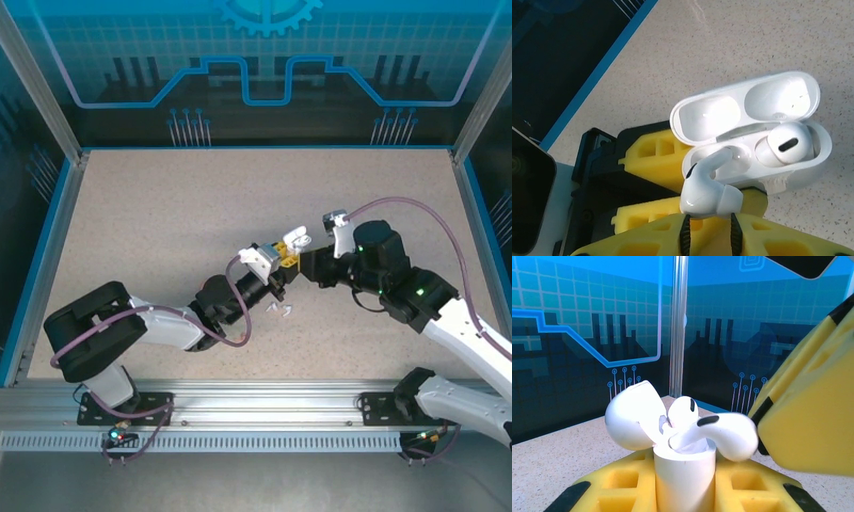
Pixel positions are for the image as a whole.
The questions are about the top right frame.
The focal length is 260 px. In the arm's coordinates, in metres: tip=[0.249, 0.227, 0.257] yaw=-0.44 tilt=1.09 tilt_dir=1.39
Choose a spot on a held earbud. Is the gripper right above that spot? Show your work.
Held earbud: at (708, 194)
Going straight down, the gripper lands at: (724, 232)
Offset right in the picture: about 0.002 m
Offset up in the picture: about 0.011 m
Picture right, in the arm's axes = (cos(yaw), sin(yaw)) = (cos(-0.44), sin(-0.44)) = (0.905, -0.426)
Picture up, in the arm's axes = (-sin(yaw), cos(yaw)) = (0.426, 0.905)
Move = offset right * picture right + offset up * picture up = 0.002 * (0.905, -0.426) + 0.011 * (0.426, 0.905) = (0.006, 0.009) m
Target = tip + move = (0.249, 0.227) + (0.006, 0.009) = (0.255, 0.236) m
Length of the move = sqrt(0.006^2 + 0.009^2) = 0.011 m
Lined up (within 0.02 m)? 0.011 < 0.02, so yes
